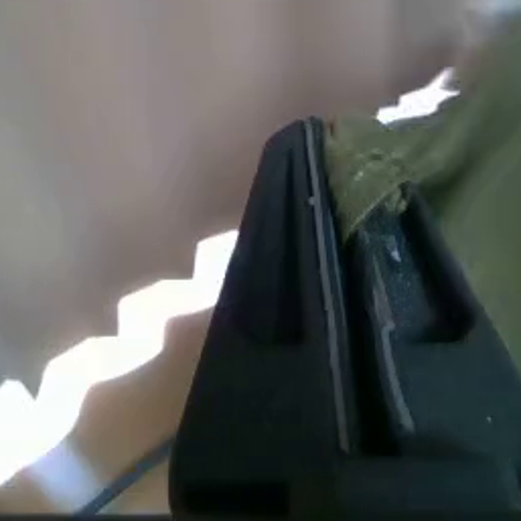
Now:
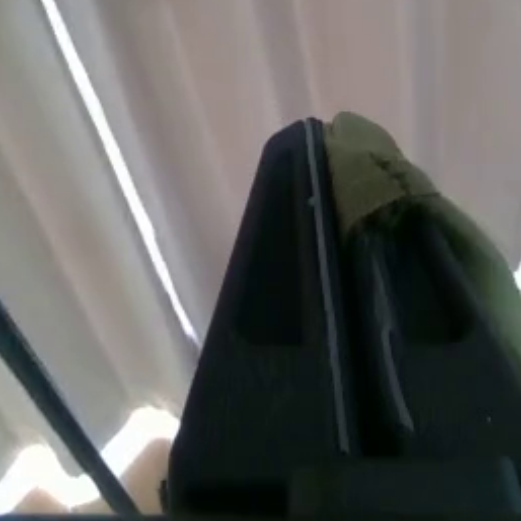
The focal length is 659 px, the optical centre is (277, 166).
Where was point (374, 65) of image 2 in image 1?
[99, 24]
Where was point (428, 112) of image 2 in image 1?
[165, 64]
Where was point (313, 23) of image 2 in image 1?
out of view
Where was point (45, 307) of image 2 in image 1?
out of view
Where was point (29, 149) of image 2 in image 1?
out of view
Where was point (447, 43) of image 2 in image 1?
out of view
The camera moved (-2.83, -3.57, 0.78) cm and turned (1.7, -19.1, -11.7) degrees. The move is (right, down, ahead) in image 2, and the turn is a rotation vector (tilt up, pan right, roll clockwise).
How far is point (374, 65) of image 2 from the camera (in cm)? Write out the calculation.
Match in image 1: (99, 24)
Lens distortion: small
Without the rotation = (99, 24) rotated by (-1.7, 19.1, 11.7) degrees = (351, 38)
Parallax in y = 38 - 65 = -27 px
Pixels from centre = 38 - 166 = -128 px
Depth = (focal length · move down - pixels from centre · move ahead) / parallax = (659 · (-3.57) - (-128) · 0.78) / (-27) = (-2352.63 - (-99.84)) / (-27) = -2252.79 / (-27) = 83.4 cm
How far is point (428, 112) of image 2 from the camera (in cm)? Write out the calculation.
Match in image 1: (165, 64)
Lens distortion: small
Without the rotation = (165, 64) rotated by (-1.7, 19.1, 11.7) degrees = (406, 86)
Parallax in y = 86 - 112 = -26 px
Pixels from centre = 86 - 166 = -80 px
Depth = (focal length · move down - pixels from centre · move ahead) / parallax = (659 · (-3.57) - (-80) · 0.78) / (-26) = (-2352.63 - (-62.4)) / (-26) = -2290.23 / (-26) = 88.1 cm
